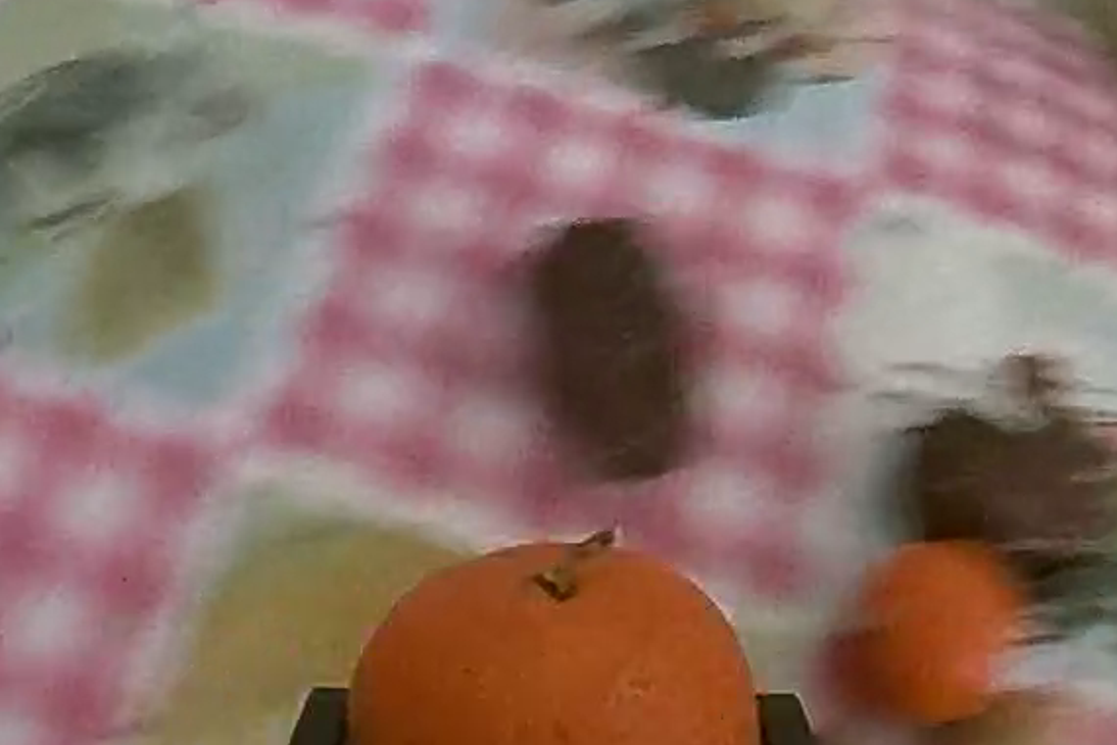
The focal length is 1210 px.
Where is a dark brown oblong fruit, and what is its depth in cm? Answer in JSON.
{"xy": [598, 295], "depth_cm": 23.9}
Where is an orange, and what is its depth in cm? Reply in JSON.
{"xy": [543, 710], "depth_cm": 9.4}
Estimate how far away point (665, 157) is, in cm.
29.8
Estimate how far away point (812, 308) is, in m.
0.282
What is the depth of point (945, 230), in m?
0.300
